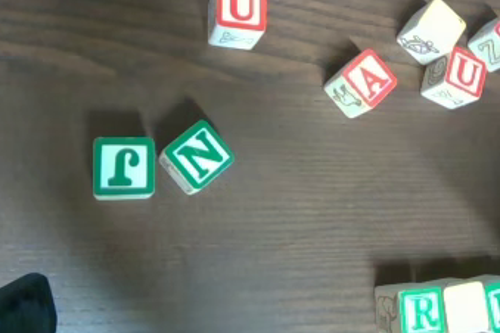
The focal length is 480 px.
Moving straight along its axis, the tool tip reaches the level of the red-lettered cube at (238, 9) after 0.22 m.
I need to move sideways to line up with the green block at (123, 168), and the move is 0.08 m left.
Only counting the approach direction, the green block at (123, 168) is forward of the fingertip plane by 0.14 m.
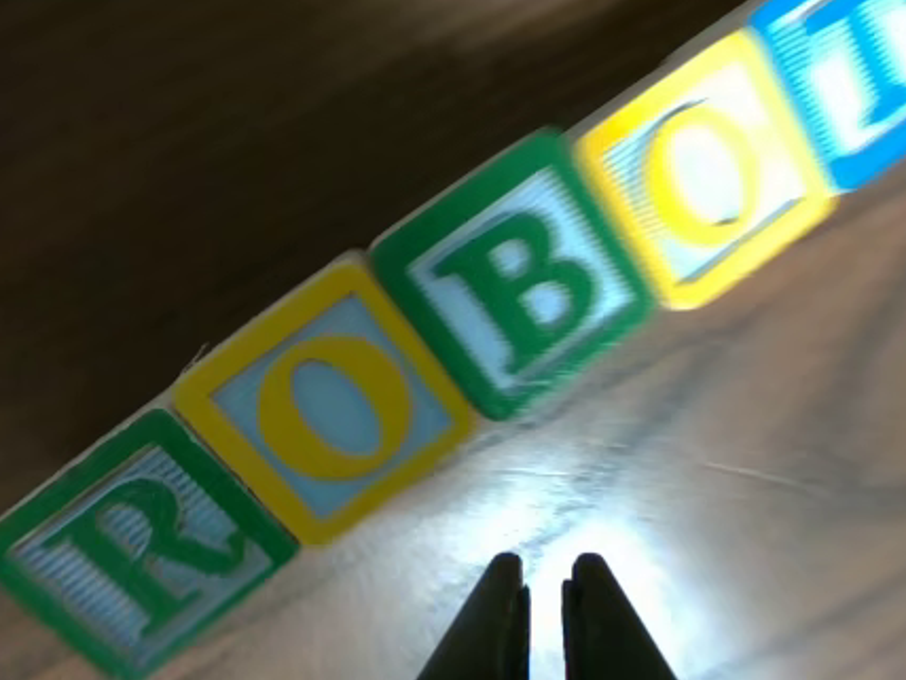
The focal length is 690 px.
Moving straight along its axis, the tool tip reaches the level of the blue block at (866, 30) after 0.04 m.
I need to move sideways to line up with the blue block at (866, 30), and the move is 0.05 m right.
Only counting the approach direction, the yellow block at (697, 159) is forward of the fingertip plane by 0.03 m.
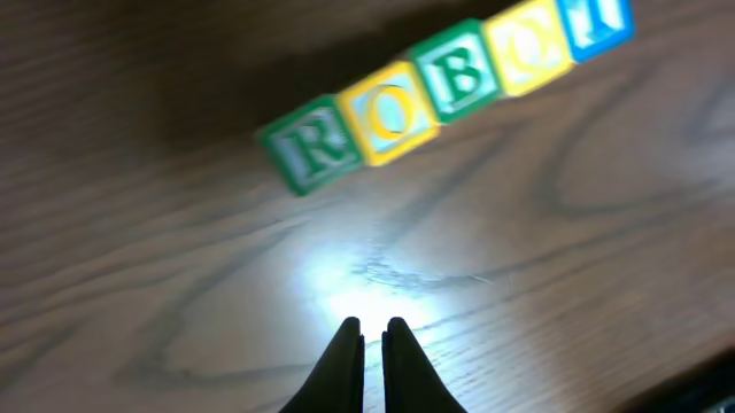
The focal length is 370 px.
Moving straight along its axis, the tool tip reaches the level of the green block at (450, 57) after 0.08 m.
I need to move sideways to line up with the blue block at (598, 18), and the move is 0.09 m right.
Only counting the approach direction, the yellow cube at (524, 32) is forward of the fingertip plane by 0.08 m.
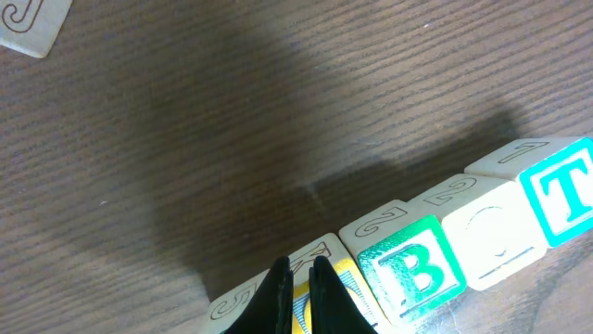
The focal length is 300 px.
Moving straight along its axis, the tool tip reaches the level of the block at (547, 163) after 0.02 m.
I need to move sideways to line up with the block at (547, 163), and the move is 0.09 m right.
